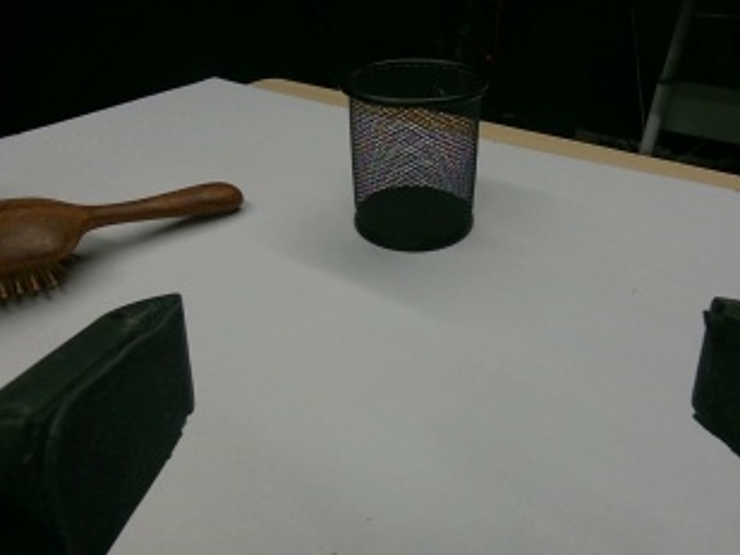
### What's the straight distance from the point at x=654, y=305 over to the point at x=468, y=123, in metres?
0.15 m.

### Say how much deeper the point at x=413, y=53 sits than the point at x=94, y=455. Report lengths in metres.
1.67 m.

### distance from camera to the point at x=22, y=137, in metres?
0.53 m.

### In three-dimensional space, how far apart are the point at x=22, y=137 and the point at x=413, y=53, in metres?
1.43 m.

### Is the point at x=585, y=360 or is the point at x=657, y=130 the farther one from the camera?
The point at x=657, y=130.

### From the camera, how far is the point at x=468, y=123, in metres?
0.30 m.

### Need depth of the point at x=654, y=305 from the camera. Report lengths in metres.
0.28 m.

